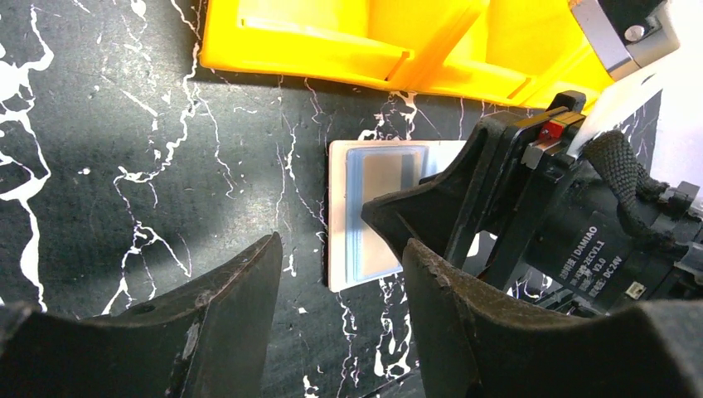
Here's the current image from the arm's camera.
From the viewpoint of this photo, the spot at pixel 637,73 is 13.3 cm away.
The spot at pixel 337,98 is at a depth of 23.4 cm.
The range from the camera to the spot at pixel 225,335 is 8.3 cm.
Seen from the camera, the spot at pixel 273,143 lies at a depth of 21.6 cm.
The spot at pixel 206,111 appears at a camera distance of 19.3 cm.
